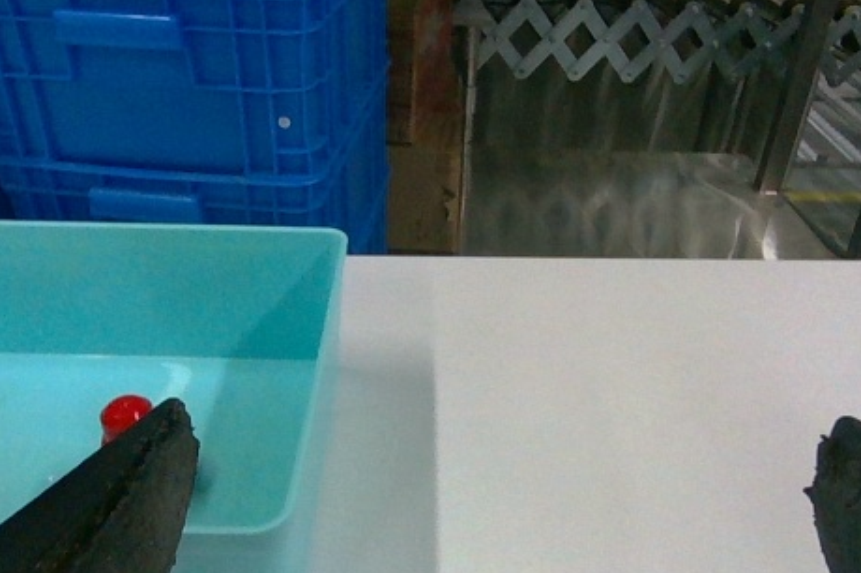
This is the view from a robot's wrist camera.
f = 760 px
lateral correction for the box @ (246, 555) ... Left
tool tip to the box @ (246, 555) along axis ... 0.11 m
